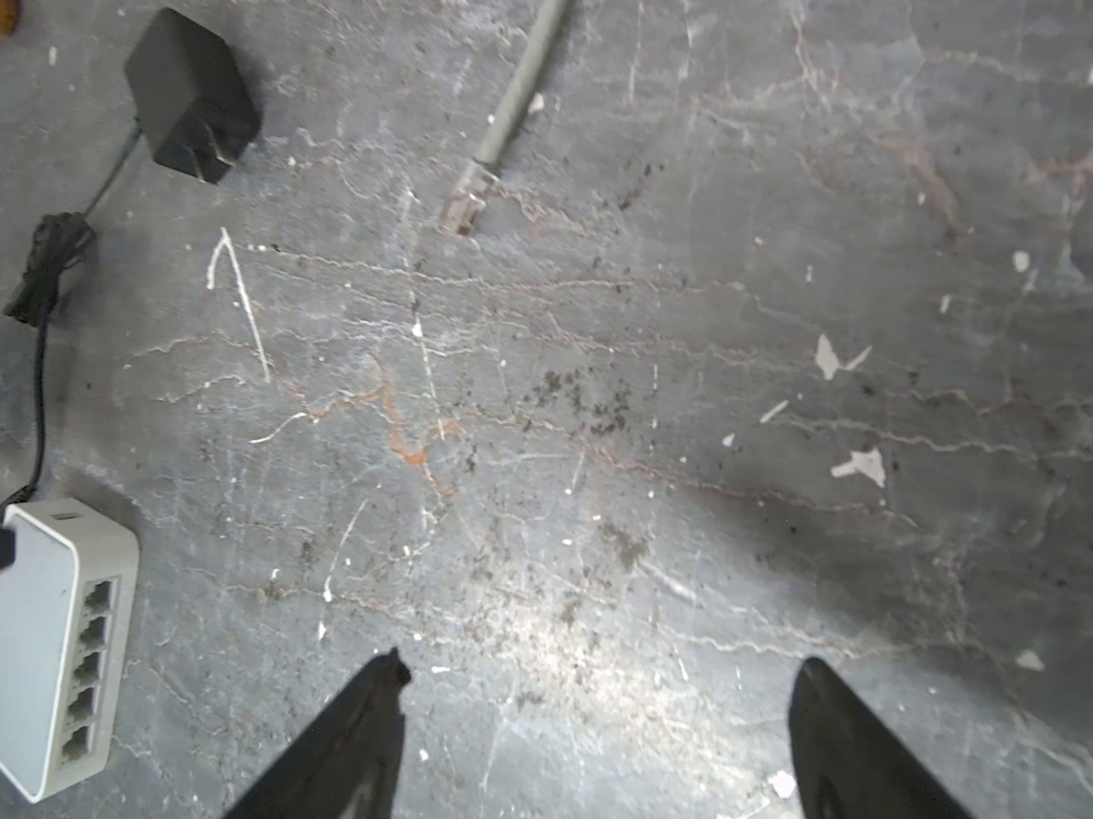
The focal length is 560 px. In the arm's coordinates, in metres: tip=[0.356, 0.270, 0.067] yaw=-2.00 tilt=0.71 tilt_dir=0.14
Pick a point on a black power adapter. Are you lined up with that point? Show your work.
Black power adapter: pixel (198, 118)
Going straight down, the gripper lands at: (682, 598)
Error right in the picture ≈ -0.180 m
Error up in the picture ≈ 0.153 m
Picture right, in the arm's axes = (cos(yaw), sin(yaw)) = (cos(-2.00), sin(-2.00)) = (-0.416, -0.909)
Picture up, in the arm's axes = (-sin(yaw), cos(yaw)) = (0.909, -0.416)
Move = error right × picture right + error up × picture up = -0.180 × (-0.416, -0.909) + 0.153 × (0.909, -0.416) = (0.214, 0.100) m
Target = tip + move = (0.356, 0.270) + (0.214, 0.100) = (0.570, 0.370) m
Distance to move = √(0.214² + 0.100²) = 0.236 m
Lined up (within 0.02 m)? 0.236 ≥ 0.02, so no
